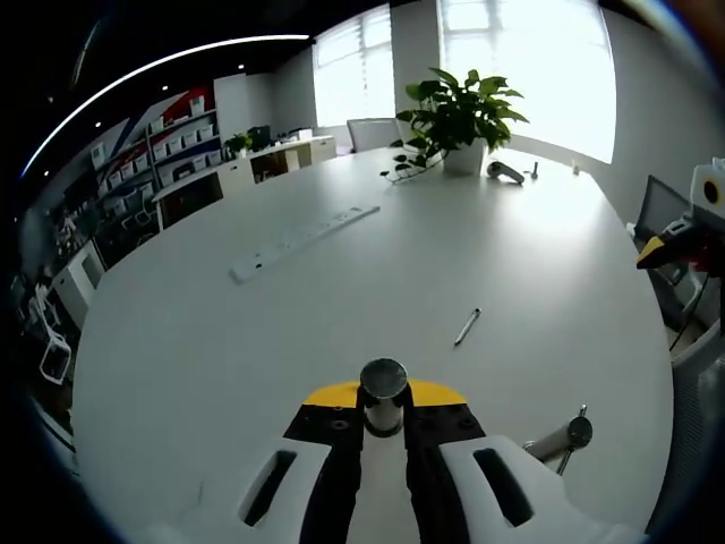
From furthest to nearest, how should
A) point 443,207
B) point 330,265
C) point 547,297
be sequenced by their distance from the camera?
point 443,207
point 330,265
point 547,297

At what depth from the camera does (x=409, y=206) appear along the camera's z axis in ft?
1.512

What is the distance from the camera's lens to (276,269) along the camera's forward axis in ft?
1.036

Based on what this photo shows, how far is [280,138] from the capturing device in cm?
295.1

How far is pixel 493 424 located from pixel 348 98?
3753 millimetres

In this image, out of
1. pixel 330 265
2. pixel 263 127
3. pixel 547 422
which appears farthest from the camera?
pixel 263 127

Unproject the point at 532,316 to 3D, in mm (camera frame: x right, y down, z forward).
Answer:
(166, 42, 219)

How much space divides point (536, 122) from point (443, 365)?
2.372 meters

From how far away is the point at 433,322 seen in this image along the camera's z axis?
0.228 metres

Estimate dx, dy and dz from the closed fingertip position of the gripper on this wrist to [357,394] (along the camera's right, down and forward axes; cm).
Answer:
(-1.3, -0.8, -2.2)

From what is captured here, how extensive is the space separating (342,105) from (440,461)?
3.846 meters

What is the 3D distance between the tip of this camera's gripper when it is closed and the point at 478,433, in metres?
0.062

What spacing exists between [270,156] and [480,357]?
3.834 meters

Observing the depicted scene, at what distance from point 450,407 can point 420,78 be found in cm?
285.2

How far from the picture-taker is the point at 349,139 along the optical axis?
10.250 ft

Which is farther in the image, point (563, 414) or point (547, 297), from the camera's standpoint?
point (547, 297)

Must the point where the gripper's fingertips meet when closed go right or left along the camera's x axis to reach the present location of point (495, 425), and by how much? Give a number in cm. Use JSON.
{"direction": "right", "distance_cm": 8.3}

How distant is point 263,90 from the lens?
132.96 inches

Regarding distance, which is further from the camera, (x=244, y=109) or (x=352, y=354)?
(x=244, y=109)

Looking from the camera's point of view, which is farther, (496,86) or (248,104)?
(248,104)

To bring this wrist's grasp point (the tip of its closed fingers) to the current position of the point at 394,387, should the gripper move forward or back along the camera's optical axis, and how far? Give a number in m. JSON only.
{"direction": "back", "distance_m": 0.021}

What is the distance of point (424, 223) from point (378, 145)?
1.308 metres

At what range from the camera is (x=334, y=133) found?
3216 millimetres

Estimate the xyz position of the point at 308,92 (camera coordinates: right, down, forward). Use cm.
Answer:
(-120.4, -315.3, 305.9)

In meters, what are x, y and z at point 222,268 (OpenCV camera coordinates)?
(-0.254, -0.016, 0.330)

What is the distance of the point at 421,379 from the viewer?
0.180 metres

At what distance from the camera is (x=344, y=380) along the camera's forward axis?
0.183 m
